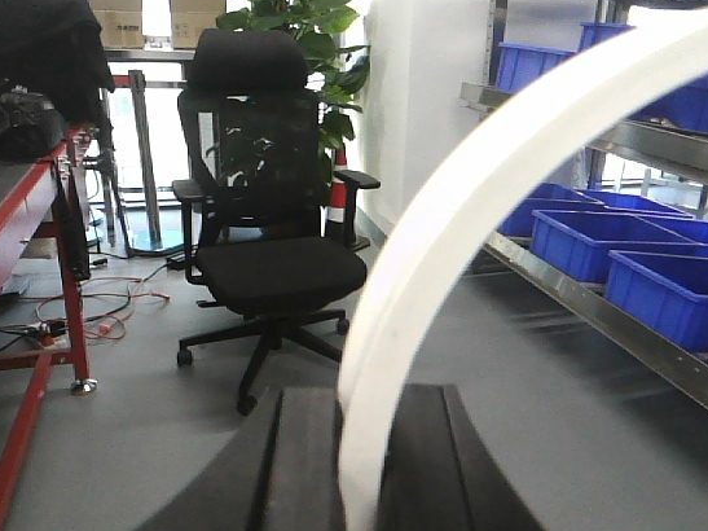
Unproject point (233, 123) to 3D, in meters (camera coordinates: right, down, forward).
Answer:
(-0.399, -0.472, 2.108)

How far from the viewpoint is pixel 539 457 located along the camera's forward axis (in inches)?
70.33

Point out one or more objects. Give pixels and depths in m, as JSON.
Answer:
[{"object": "thin white arc strip", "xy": [467, 211], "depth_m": 0.079}]

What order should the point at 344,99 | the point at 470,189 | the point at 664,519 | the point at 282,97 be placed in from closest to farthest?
the point at 470,189 → the point at 664,519 → the point at 282,97 → the point at 344,99

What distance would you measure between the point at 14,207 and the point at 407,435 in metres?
1.42

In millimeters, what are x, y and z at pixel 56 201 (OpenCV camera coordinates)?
(-809, -175, 1736)

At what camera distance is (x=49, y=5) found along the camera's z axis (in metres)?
1.87

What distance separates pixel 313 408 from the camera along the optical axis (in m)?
0.10

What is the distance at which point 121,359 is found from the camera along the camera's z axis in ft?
7.13

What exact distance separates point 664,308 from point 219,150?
142.4 centimetres

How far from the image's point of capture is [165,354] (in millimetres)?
2205

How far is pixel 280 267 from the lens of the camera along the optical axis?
195.7 cm

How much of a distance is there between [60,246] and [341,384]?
189.8 cm

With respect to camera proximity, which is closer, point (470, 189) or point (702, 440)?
point (470, 189)

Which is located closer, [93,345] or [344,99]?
[93,345]

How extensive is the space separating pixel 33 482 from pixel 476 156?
6.085ft

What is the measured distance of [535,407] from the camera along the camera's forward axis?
2003mm

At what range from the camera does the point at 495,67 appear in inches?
101.51
